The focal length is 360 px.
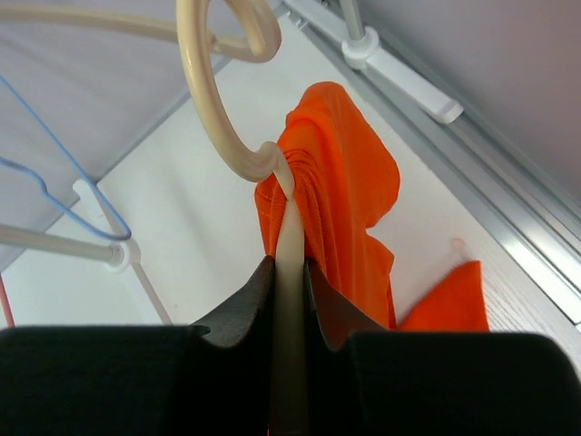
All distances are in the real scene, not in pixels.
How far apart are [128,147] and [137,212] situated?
130 millimetres

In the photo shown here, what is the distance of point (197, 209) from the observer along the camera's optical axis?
1.937ft

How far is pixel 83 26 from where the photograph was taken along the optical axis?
467mm

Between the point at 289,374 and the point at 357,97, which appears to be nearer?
the point at 289,374

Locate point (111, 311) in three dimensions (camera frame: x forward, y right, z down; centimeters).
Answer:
(61.0, -31.8, 15.7)

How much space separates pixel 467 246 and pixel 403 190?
0.109 m

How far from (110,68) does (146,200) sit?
218mm

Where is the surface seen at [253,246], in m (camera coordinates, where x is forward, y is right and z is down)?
(0.543, -0.062, 0.040)

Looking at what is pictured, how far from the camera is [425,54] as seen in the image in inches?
19.84

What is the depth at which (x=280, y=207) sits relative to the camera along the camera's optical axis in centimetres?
15.2

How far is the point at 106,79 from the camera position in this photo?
548 mm

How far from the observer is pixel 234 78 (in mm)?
618

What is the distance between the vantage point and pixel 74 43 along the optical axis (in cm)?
48.2

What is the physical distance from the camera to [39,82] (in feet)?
1.625

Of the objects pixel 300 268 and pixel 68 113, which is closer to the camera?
pixel 300 268

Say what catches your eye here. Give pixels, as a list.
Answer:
- cream hanger [201, 100]

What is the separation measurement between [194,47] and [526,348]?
0.099 meters

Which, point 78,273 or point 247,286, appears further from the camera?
point 78,273
